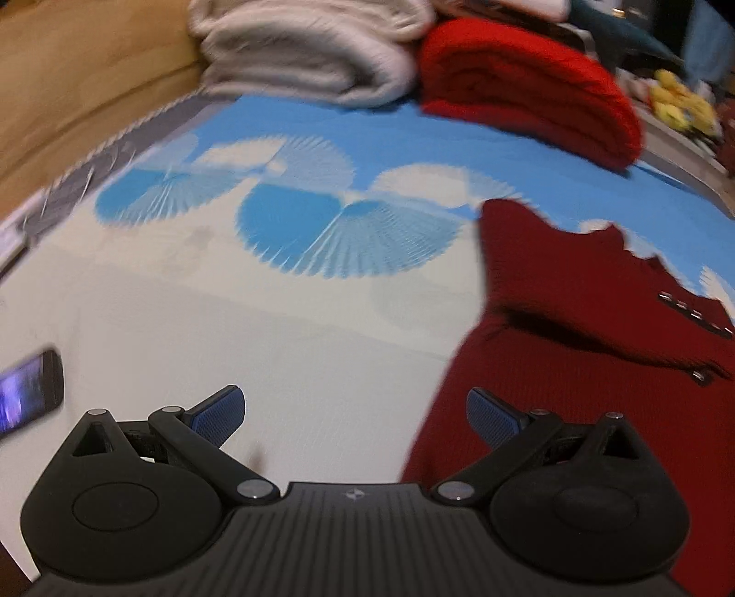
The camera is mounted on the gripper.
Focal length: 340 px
Query: Depth to pixel (126, 166), please. A rough figure will do.
Result: 506 mm.
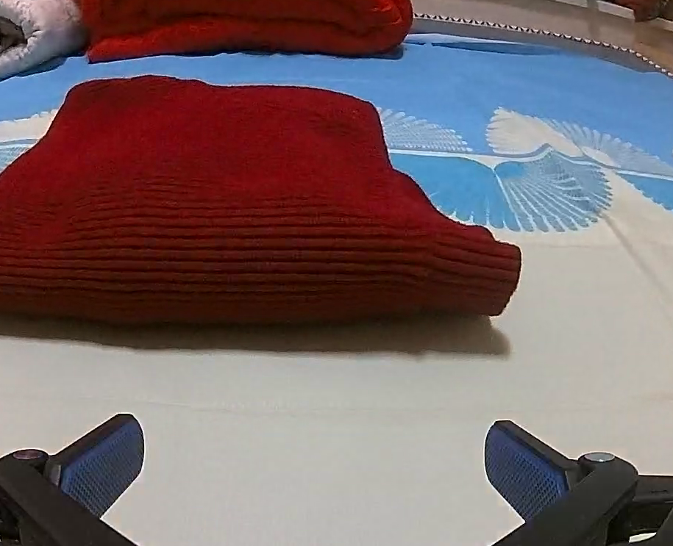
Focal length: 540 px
Query: Depth to pixel (278, 499), please. A rough figure will do.
Result: 227 mm.
